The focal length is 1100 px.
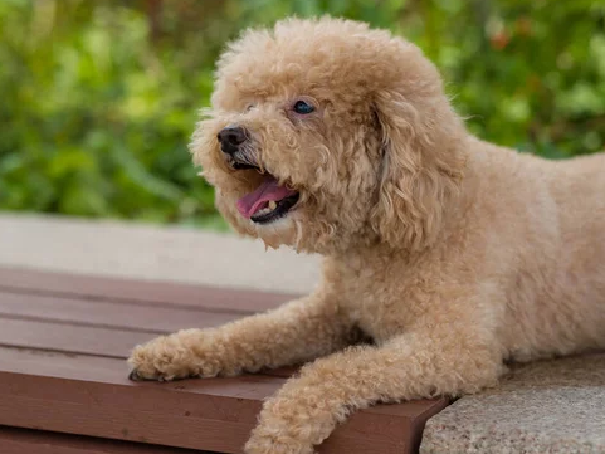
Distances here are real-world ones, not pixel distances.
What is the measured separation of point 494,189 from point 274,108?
59 cm

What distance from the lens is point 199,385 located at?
248 cm

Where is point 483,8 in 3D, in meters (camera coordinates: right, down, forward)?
(0.87, -1.05, 5.30)

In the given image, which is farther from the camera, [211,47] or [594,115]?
[211,47]

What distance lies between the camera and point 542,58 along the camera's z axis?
197 inches

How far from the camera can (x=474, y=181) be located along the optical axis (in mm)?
2583

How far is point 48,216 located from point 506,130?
202cm

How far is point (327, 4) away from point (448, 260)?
9.45ft

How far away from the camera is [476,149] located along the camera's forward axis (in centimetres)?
264

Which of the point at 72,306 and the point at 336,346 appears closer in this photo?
the point at 336,346

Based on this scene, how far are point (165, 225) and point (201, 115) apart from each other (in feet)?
8.15

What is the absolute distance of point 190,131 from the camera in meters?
5.41

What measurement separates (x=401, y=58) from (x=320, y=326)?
27.9 inches

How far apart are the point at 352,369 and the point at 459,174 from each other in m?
0.49

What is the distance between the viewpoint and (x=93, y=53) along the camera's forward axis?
19.6ft

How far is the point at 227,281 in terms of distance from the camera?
11.9 feet

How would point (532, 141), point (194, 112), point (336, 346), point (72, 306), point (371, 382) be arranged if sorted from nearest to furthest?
1. point (371, 382)
2. point (336, 346)
3. point (72, 306)
4. point (532, 141)
5. point (194, 112)

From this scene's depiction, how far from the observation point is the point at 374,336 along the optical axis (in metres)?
2.64

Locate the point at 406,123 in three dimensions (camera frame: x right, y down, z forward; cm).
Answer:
(22, -22, 232)

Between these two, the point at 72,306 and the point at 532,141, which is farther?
the point at 532,141

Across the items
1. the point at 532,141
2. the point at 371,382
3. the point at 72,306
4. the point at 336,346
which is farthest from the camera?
the point at 532,141

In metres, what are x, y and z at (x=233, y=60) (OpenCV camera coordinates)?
(-0.16, -0.38, 2.52)

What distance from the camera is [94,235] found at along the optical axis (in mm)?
4314
